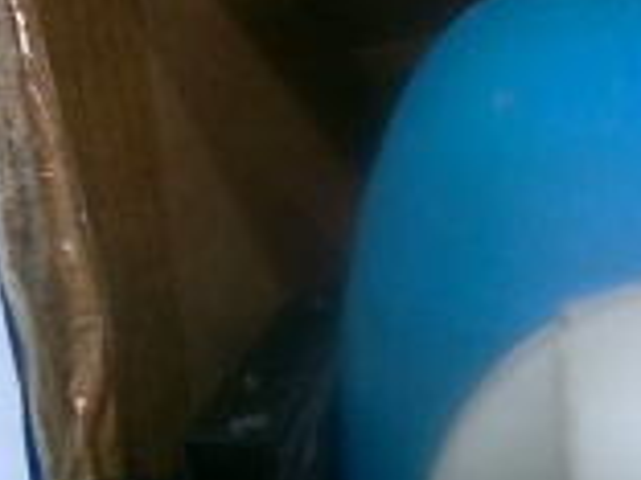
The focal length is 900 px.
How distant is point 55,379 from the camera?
0.087 metres

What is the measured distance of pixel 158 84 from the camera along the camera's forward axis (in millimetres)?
110

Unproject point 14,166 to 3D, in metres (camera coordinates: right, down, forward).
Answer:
(-0.025, -0.006, 0.084)

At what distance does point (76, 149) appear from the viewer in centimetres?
8.9

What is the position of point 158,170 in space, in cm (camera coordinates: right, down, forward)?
(-1.7, -0.8, 10.6)

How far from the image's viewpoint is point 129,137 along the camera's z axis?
0.101m

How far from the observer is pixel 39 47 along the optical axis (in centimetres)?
8.6

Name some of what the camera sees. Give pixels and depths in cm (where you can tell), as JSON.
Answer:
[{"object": "blue bottle", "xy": [626, 178]}, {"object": "open cardboard box", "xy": [71, 203], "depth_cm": 8.7}]

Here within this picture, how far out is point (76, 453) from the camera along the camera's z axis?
0.240 feet

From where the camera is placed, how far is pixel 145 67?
0.108 m

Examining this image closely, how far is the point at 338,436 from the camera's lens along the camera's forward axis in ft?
0.262
